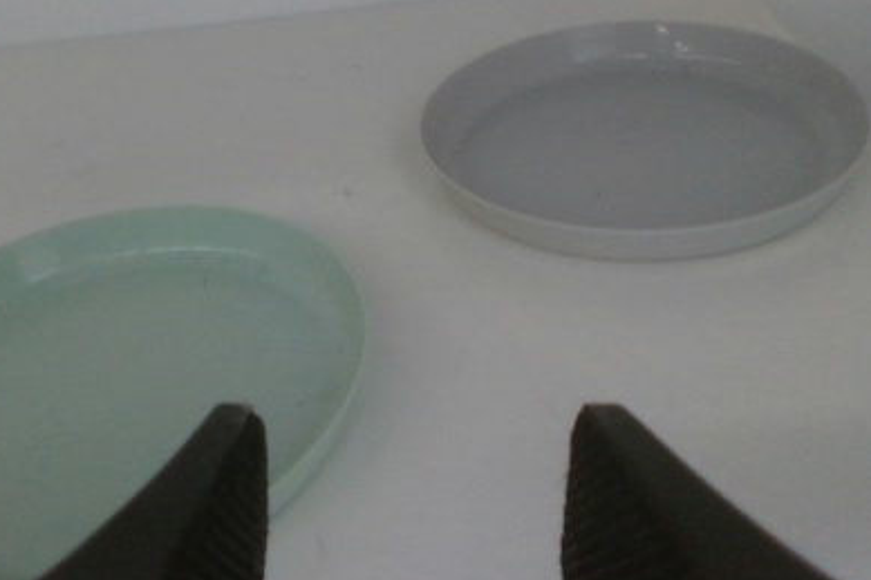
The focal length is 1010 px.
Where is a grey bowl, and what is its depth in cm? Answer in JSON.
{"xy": [645, 135], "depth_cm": 46.0}
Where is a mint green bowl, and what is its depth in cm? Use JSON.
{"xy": [86, 384], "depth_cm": 35.8}
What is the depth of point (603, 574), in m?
0.101
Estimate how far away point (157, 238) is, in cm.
42.7
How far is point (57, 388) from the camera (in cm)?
35.8
